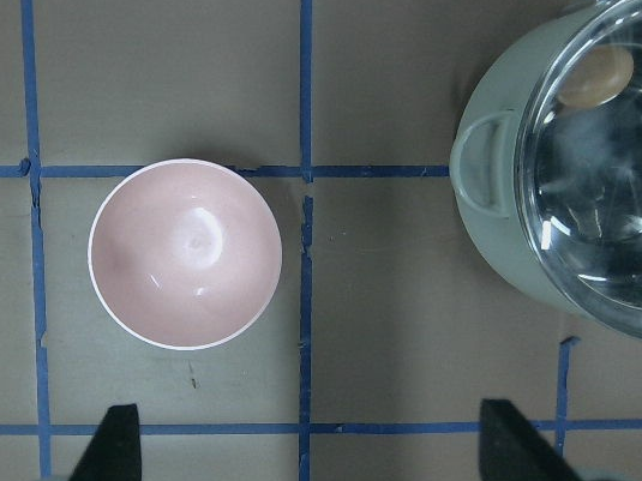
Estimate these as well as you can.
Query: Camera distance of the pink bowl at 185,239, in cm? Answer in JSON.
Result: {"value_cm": 48.7}
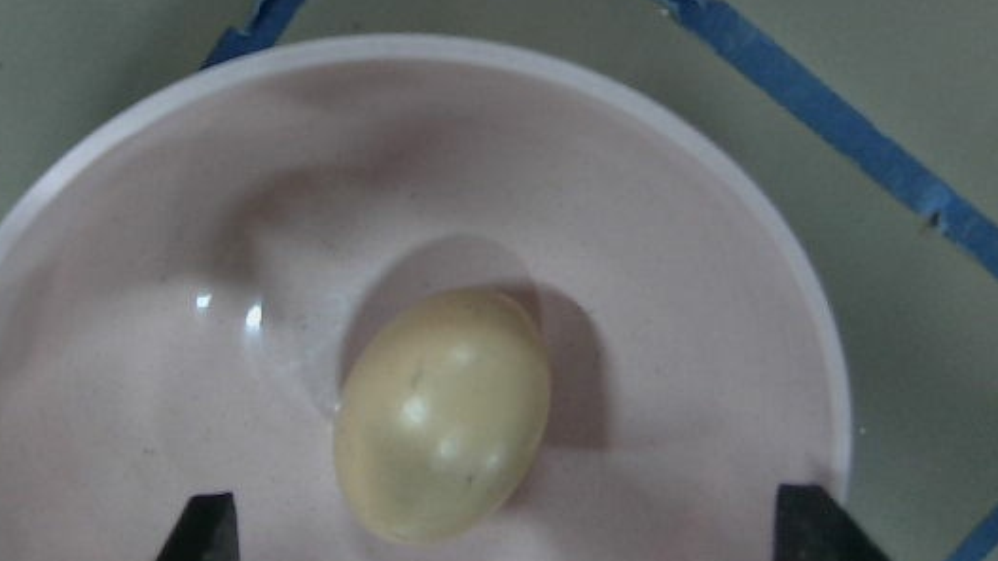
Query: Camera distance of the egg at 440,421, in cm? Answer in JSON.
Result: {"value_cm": 17.4}
